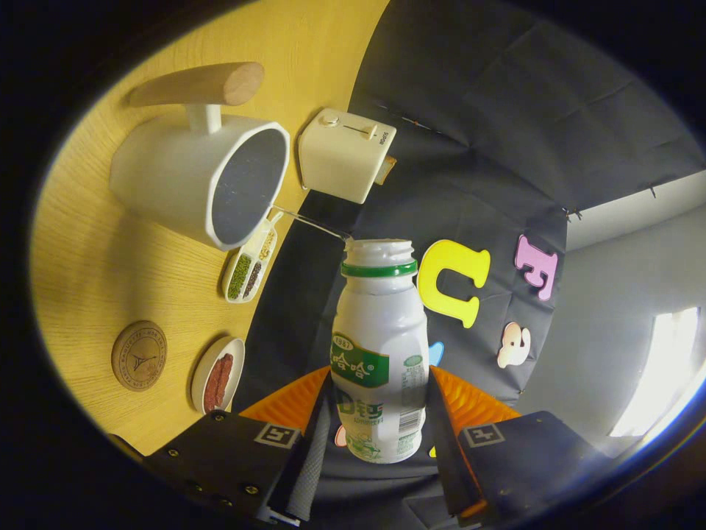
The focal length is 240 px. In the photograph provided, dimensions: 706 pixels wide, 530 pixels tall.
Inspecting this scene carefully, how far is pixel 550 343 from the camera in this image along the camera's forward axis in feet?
3.771

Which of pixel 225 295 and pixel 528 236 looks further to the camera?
pixel 528 236

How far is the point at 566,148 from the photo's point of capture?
683mm

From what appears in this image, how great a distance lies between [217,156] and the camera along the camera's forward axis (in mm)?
92

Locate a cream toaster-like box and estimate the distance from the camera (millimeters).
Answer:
(346, 153), 454 millimeters

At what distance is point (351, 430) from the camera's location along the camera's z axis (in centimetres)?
11.1

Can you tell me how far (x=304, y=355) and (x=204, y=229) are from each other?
0.764 m

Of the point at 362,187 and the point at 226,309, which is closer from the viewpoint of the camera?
the point at 226,309

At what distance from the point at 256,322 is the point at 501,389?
1156mm

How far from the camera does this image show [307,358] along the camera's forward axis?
0.766 m

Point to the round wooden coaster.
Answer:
[139,355]

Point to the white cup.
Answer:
(201,177)

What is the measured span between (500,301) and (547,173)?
2.971 ft

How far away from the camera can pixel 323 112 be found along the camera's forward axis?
449 millimetres

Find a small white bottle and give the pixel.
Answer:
(379, 346)

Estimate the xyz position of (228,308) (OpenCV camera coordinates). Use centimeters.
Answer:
(-27.2, 10.4, 46.6)

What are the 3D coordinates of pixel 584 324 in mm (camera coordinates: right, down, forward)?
(1760, 519, 1155)

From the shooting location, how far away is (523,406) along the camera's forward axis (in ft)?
3.281

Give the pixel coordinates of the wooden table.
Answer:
[91,243]

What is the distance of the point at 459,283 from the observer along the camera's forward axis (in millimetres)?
910

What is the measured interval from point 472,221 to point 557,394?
5.138ft
